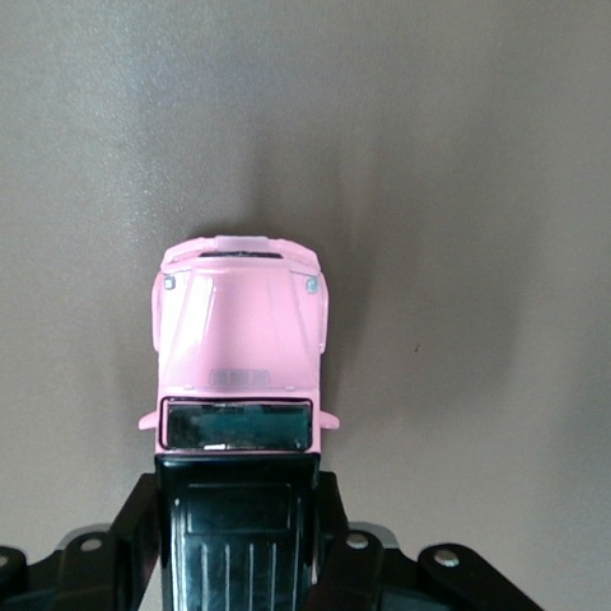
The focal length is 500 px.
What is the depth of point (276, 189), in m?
0.160
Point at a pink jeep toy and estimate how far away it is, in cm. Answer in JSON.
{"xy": [239, 302], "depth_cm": 13.1}
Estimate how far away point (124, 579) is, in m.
0.119
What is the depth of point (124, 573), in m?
0.120
